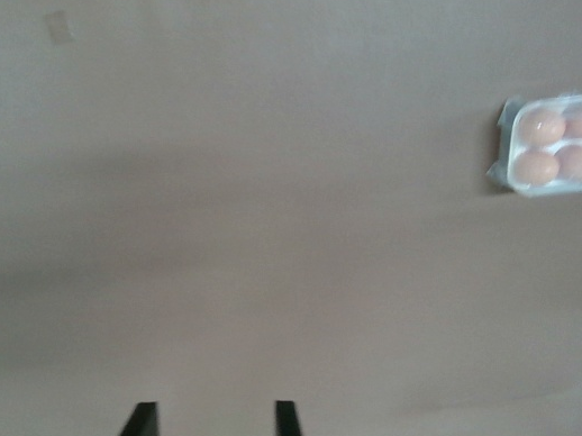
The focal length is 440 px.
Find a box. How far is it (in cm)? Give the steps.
Position in the image: (554, 146)
Edge pixels: (543, 99), (543, 196)
Apparent size = 196 - 99 = 97 px
Physical size ≈ 11.1 cm
Depth = focal length * physical size / apparent size = 440 * 11.1 / 97 = 50.4 cm
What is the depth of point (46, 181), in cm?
50.9
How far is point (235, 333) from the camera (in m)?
0.601
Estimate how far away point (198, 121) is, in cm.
49.1
